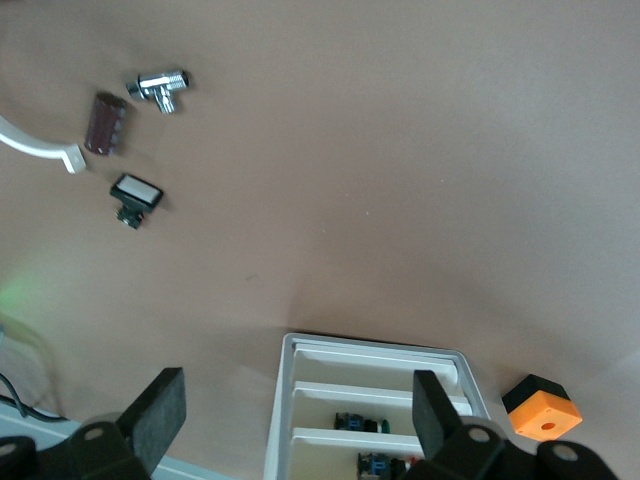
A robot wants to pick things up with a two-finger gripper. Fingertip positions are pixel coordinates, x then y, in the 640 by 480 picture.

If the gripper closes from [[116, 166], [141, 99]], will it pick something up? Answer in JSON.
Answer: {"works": false, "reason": "slips"}

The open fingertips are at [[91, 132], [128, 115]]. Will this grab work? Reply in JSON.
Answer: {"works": false, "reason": "too_narrow"}

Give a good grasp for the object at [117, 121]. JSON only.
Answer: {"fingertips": [[86, 112], [132, 135]]}

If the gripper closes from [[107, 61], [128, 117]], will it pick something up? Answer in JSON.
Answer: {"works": false, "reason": "misses"}

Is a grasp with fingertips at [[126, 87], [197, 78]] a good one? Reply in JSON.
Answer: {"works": true}

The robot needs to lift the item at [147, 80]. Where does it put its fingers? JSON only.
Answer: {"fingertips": [[156, 60], [170, 119]]}

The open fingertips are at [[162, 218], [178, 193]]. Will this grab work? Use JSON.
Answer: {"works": false, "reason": "slips"}

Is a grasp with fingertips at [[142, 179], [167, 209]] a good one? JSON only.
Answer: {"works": false, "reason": "slips"}

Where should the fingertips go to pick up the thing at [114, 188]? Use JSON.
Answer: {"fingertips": [[105, 173], [174, 203]]}

